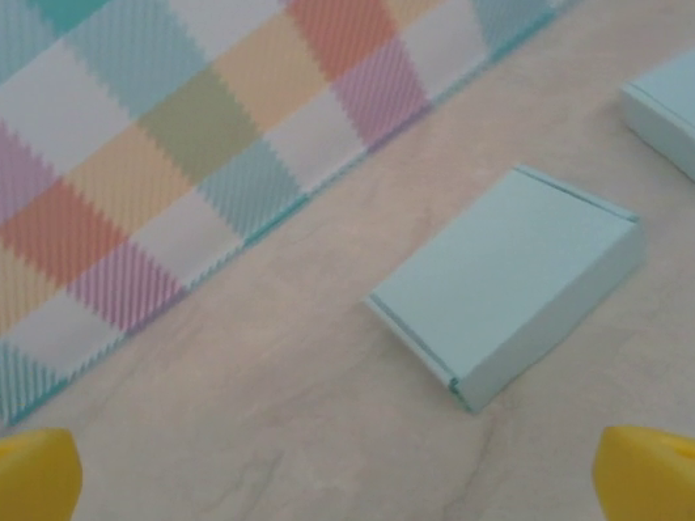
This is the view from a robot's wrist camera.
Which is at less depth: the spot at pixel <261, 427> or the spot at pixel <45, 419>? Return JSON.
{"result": "spot at pixel <261, 427>"}

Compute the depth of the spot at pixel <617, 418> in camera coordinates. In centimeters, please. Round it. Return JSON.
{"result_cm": 29}

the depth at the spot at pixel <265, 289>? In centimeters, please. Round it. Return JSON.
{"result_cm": 50}

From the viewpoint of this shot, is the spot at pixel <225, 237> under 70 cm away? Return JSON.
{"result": true}

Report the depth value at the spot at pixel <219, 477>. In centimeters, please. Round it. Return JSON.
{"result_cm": 38}

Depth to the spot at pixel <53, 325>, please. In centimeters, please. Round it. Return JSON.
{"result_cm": 54}

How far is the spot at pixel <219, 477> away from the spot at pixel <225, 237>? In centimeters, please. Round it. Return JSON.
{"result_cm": 27}

